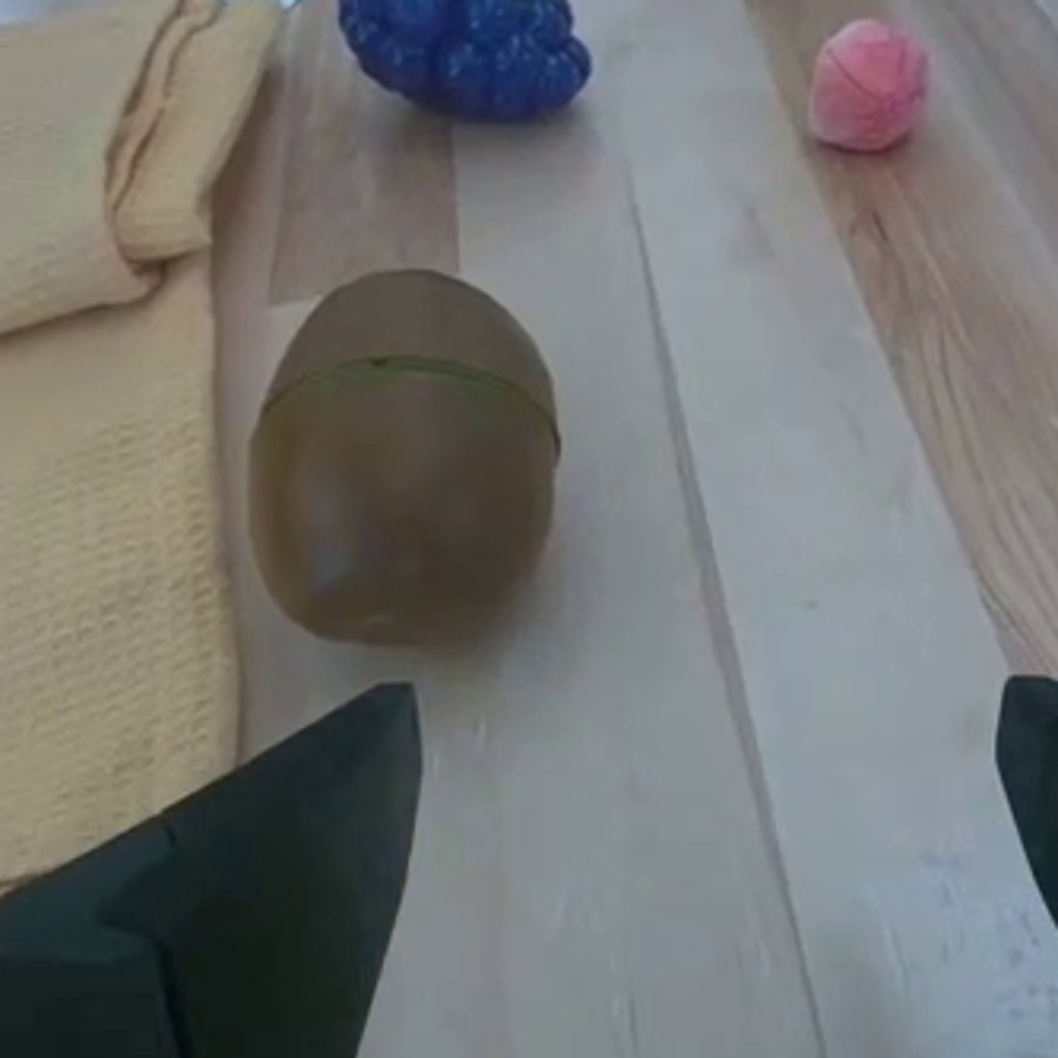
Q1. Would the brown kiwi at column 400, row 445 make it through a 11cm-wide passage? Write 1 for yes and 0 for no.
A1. 1

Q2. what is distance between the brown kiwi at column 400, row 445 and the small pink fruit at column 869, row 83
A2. ~6.0in.

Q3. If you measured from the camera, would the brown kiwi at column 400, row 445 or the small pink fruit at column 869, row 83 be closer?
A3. The brown kiwi.

